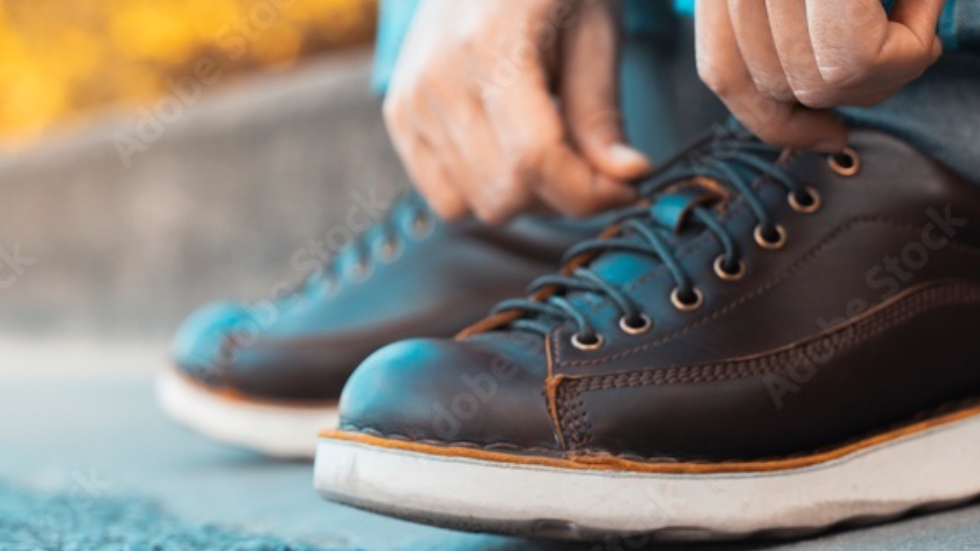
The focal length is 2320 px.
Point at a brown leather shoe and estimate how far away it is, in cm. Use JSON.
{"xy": [759, 359], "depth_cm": 78.8}
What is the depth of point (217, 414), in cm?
105.5
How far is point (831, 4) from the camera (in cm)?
70.7
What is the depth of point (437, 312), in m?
1.006
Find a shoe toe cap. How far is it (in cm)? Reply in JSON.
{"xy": [452, 394], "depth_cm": 76.8}
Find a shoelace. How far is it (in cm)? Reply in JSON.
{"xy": [664, 236], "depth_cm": 81.6}
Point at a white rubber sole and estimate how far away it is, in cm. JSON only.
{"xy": [757, 489], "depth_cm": 77.6}
